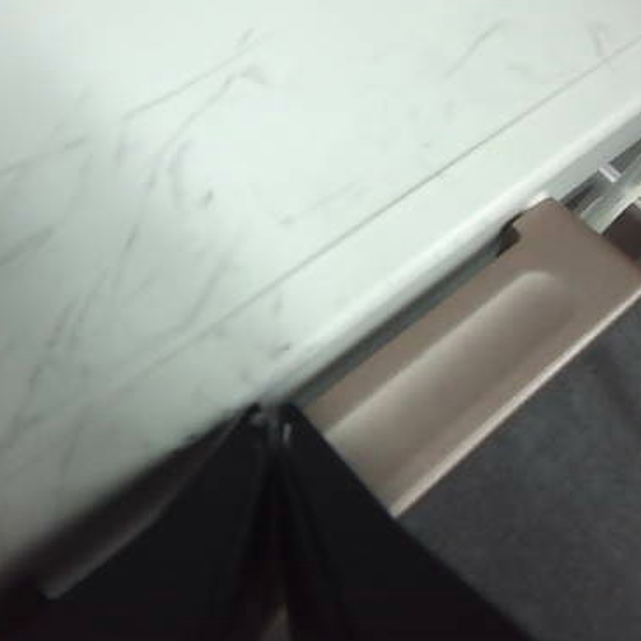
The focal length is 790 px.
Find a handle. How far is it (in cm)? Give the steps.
Location: (403, 417)
Opposite edges: (439, 305), (524, 400)
Size in pixels = √((524 - 439)² + (400 - 305)²) = 127 px
Real size ≈ 2.2 cm
Distance = focal length · real size / size in pixels = 790 · 2.2 / 127 = 13.7 cm
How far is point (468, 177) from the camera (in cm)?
14.7
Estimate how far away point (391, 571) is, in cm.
7.5
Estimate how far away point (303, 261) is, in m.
0.134
